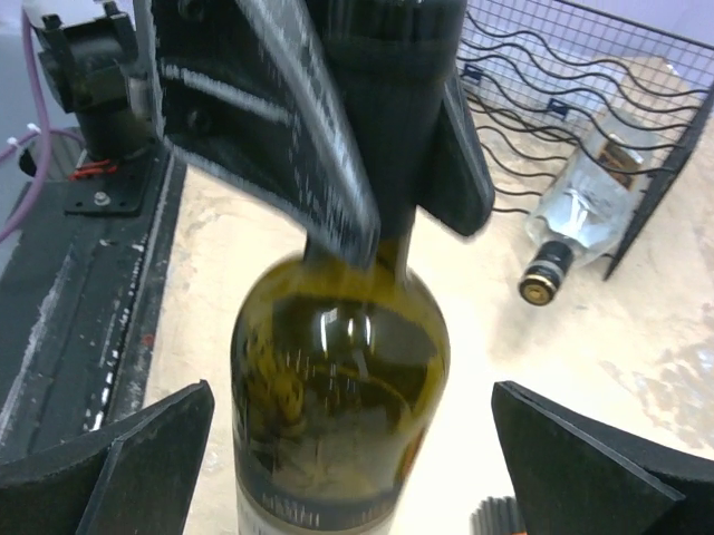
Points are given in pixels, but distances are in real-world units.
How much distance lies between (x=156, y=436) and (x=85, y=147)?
498mm

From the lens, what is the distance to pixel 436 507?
12.63 inches

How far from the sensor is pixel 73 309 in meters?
0.40

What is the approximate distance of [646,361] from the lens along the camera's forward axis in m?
0.40

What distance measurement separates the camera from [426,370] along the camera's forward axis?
13.8 centimetres

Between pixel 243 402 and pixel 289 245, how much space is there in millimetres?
319

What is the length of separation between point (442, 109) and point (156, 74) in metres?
0.08

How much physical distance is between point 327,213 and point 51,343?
36.0 cm

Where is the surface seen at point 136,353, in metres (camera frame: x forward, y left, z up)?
(0.382, 0.174, -0.068)

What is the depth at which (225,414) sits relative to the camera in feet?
1.16

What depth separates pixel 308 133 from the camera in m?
0.10

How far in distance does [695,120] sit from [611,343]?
20.0 centimetres

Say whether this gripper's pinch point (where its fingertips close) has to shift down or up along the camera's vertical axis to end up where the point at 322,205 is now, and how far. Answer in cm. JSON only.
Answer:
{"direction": "up", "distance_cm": 5.2}

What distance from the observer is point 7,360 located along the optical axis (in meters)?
0.36

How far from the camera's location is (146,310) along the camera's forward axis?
1.336 feet

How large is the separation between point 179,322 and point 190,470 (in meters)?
0.30

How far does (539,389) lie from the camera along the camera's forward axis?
381 millimetres

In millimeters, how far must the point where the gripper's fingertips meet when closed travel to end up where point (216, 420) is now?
238

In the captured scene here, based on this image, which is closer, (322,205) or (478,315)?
(322,205)

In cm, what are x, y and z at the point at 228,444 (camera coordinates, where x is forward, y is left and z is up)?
(34.0, 9.1, -12.5)

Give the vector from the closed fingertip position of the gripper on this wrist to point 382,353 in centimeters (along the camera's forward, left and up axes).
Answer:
(-1.4, -0.8, 1.4)

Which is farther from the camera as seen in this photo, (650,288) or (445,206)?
(650,288)

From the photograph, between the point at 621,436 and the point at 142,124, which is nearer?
the point at 621,436

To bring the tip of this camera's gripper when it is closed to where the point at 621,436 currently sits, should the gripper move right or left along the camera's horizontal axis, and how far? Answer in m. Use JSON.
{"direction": "right", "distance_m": 0.053}

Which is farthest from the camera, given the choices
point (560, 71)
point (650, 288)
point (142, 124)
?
point (560, 71)

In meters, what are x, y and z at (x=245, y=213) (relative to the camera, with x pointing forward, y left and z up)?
(0.486, 0.111, 0.054)

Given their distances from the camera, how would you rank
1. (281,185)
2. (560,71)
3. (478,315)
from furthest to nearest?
(560,71)
(478,315)
(281,185)
